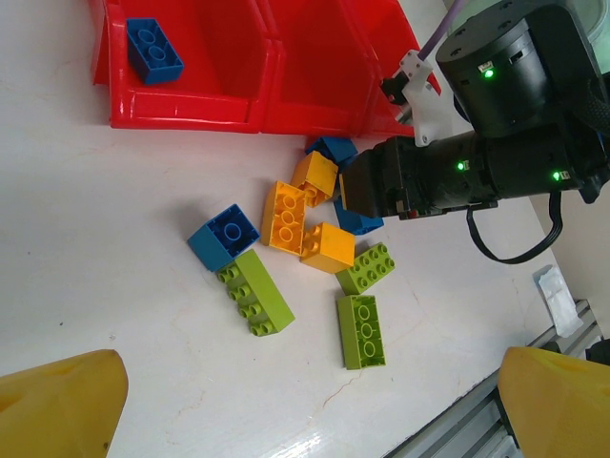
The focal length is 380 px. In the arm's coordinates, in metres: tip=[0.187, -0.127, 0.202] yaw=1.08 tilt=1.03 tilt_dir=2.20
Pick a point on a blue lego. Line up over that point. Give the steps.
Blue lego: at (153, 50)
Where the gripper would land: (136, 388)
Error right in the image ≈ -0.036 m, ignoring height (the point only appears right of the landing spot because of the viewpoint)
Error up in the image ≈ 0.246 m
Image right, in the arm's axes = (cos(yaw), sin(yaw)) = (cos(1.08), sin(1.08)) = (0.471, 0.882)
Image up, in the arm's axes = (-sin(yaw), cos(yaw)) = (-0.882, 0.471)
Move = error right × image right + error up × image up = -0.036 × (0.471, 0.882) + 0.246 × (-0.882, 0.471) = (-0.234, 0.084) m
Goal = tip + move = (0.187, -0.127) + (-0.234, 0.084) = (-0.047, -0.043) m
Distance to move = √((-0.234)² + 0.084²) = 0.249 m
Lined up to begin with (within 0.02 m)? 0.249 ≥ 0.02, so no
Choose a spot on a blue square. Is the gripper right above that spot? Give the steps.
Blue square: at (223, 236)
Where the gripper would land: (136, 388)
Error right in the image ≈ 0.034 m
Error up in the image ≈ 0.099 m
Image right, in the arm's axes = (cos(yaw), sin(yaw)) = (cos(1.08), sin(1.08)) = (0.471, 0.882)
Image up, in the arm's axes = (-sin(yaw), cos(yaw)) = (-0.882, 0.471)
Move = error right × image right + error up × image up = 0.034 × (0.471, 0.882) + 0.099 × (-0.882, 0.471) = (-0.071, 0.077) m
Goal = tip + move = (0.187, -0.127) + (-0.071, 0.077) = (0.116, -0.050) m
Distance to move = √((-0.071)² + 0.077²) = 0.105 m
Lined up (within 0.02 m)? 0.105 ≥ 0.02, so no
